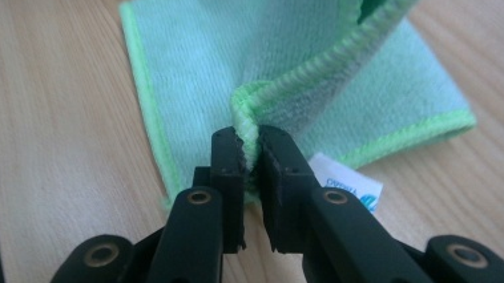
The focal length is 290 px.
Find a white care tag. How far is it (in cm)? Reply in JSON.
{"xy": [335, 176], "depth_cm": 9.1}
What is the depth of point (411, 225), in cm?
11.0
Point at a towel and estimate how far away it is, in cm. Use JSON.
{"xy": [293, 52], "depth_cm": 9.6}
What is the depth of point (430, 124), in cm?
9.0
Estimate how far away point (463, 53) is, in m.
0.137
